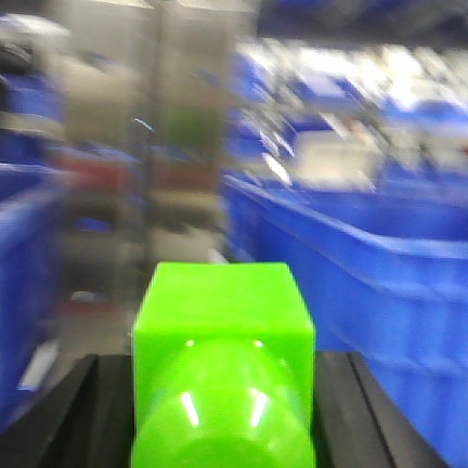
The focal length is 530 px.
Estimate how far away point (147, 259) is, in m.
0.329
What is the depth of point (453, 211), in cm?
75.9
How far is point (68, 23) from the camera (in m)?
0.279
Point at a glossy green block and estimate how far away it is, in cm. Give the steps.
Location: (223, 333)
Opposite edges: (135, 391), (311, 391)
Span in the image = 311 - 135 = 176 px
True span ≈ 3.0 cm
Distance from the camera = focal length · true span / span in the image = 530 · 3.0 / 176 = 9.0 cm
